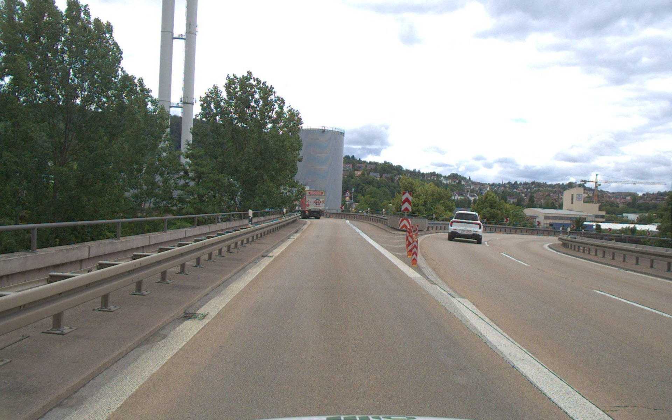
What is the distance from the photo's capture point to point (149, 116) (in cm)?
4188

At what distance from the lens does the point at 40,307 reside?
4.96 metres

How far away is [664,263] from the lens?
71.2 ft

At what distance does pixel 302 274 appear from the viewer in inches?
505

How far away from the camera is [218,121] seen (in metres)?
45.0

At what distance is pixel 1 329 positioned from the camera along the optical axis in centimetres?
433

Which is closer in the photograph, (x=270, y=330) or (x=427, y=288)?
(x=270, y=330)

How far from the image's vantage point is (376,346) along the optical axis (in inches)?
250

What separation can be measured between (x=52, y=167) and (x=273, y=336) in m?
49.1

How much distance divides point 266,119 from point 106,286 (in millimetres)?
39363

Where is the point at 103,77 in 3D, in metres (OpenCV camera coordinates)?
(-18.98, -9.85, 45.10)

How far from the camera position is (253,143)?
167ft

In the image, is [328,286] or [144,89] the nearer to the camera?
[328,286]

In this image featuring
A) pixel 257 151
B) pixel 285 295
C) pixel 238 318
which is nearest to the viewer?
pixel 238 318

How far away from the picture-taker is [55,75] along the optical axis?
42.5 m

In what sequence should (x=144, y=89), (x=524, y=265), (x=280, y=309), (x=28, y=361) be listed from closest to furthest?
(x=28, y=361) → (x=280, y=309) → (x=524, y=265) → (x=144, y=89)

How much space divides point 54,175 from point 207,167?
10.6 metres

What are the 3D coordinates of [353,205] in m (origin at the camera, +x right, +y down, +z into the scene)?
(1.59, -0.17, 74.09)

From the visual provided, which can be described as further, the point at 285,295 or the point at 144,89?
the point at 144,89

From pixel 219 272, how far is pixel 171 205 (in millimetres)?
32674

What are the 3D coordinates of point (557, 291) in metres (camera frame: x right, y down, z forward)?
(4.40, 1.66, 11.52)

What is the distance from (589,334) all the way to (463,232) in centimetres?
2314

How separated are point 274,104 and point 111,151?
13233 millimetres
